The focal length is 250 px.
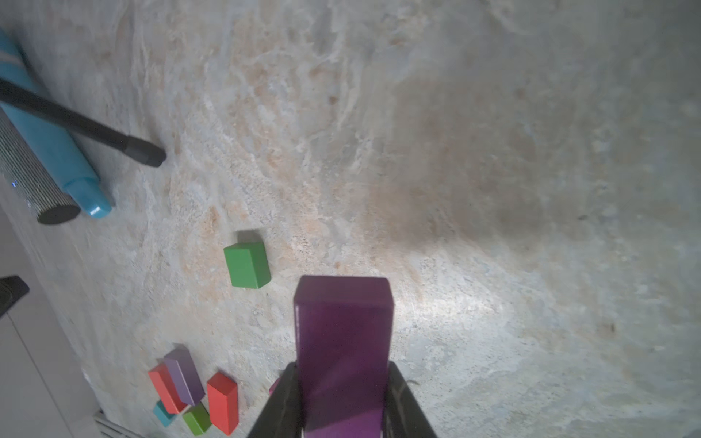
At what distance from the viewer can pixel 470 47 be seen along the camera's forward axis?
11.0 cm

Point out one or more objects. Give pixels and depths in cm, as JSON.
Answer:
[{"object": "table", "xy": [530, 189], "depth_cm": 11.3}, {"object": "green square", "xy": [245, 265], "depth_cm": 19.3}, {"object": "purple block", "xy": [343, 321], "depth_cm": 7.5}]

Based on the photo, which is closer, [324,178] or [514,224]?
[514,224]

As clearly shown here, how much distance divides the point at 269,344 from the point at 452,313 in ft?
0.538

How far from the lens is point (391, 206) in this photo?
0.473 feet

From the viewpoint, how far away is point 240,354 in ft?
0.829

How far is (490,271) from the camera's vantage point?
129mm

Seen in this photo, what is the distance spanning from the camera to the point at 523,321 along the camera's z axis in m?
0.128

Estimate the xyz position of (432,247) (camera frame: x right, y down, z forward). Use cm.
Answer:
(5.2, 1.0, 14.0)

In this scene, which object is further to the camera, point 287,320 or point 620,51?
point 287,320

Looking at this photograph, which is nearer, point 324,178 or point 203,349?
point 324,178

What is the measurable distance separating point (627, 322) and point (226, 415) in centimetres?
32.8

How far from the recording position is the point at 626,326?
110mm

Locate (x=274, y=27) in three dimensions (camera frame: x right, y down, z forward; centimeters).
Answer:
(-4.0, -11.4, 14.8)

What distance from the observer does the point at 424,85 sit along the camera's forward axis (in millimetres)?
121

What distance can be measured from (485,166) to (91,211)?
1.203 feet

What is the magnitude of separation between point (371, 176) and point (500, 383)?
5.29 inches

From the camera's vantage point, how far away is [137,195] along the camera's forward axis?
0.846 feet
